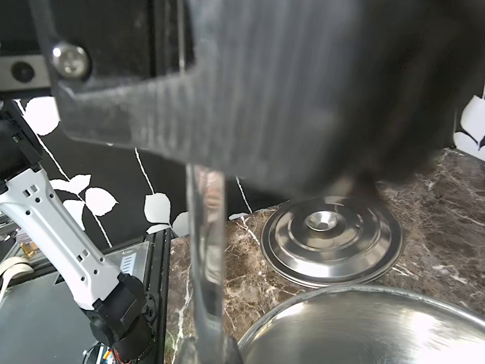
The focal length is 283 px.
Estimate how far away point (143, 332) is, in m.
0.459
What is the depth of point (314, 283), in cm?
48.3
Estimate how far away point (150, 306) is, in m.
0.547
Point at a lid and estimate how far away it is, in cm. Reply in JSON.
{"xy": [331, 238], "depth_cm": 55.0}
